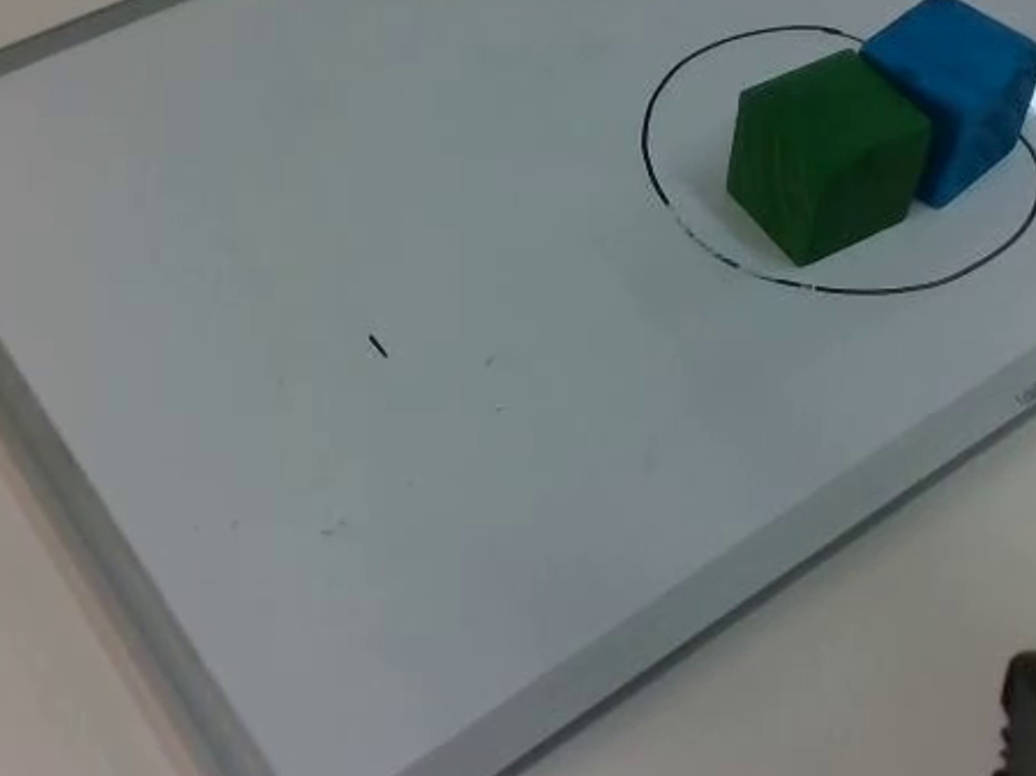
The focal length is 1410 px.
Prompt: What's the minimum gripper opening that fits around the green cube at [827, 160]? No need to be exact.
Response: 7 centimeters

